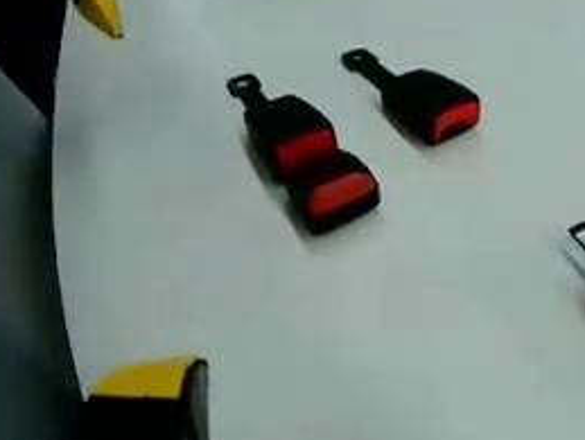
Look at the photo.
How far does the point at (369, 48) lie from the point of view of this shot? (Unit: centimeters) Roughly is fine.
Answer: 45 cm, roughly.
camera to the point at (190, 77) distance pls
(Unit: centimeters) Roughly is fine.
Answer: Somewhere near 45 cm.
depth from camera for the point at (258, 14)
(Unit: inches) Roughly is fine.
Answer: I'd estimate 21 in.
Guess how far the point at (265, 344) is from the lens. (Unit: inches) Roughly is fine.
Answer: 10 in or so.
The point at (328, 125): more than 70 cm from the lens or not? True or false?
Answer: False
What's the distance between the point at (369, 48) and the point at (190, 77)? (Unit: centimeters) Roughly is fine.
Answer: 18 cm
